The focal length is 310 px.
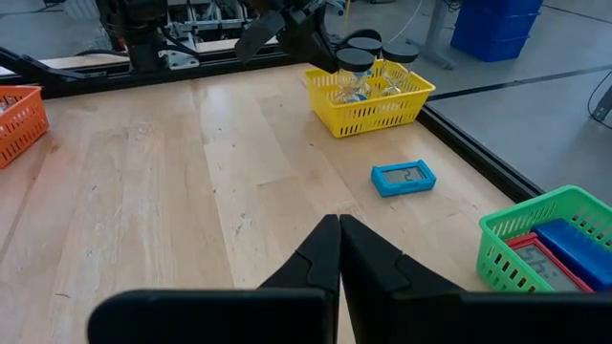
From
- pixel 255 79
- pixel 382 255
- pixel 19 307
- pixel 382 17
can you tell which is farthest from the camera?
pixel 382 17

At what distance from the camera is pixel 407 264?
69 millimetres

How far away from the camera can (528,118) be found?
2034 mm

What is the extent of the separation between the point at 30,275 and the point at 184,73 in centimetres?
38.6

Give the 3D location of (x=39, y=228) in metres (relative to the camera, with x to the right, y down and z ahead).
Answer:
(-0.261, 0.055, 0.300)

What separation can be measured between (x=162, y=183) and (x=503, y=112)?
2.319m

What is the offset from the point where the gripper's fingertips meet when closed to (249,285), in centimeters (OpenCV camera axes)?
(-6.0, 7.6, 15.1)

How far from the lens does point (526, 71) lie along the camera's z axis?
8.511ft

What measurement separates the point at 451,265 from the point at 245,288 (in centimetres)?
18.1

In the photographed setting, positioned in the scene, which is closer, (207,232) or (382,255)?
(382,255)

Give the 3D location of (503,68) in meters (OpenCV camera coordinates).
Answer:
(1.659, -0.887, 2.627)

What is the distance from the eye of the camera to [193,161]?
381 mm

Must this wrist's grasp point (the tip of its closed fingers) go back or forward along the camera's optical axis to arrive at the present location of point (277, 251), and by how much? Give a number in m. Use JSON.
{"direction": "forward", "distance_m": 0.176}

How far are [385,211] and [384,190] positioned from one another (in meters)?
0.023

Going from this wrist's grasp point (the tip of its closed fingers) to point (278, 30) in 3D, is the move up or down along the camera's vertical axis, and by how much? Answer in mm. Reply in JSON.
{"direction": "up", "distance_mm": 174}

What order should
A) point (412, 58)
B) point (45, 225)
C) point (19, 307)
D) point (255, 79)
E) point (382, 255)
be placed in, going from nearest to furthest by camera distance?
point (382, 255) < point (19, 307) < point (45, 225) < point (412, 58) < point (255, 79)

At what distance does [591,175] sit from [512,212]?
6.172 feet

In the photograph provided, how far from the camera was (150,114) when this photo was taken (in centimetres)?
46.5

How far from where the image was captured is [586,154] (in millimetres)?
1739

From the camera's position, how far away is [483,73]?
2558mm

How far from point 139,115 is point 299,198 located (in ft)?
0.973

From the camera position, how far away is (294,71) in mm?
586

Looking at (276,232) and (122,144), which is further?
(122,144)

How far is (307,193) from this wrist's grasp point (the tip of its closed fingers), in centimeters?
23.3

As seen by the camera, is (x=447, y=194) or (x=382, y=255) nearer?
(x=382, y=255)

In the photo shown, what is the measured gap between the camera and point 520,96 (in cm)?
225.1

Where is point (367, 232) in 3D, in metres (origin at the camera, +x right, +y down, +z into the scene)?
(0.017, 0.017, 0.089)
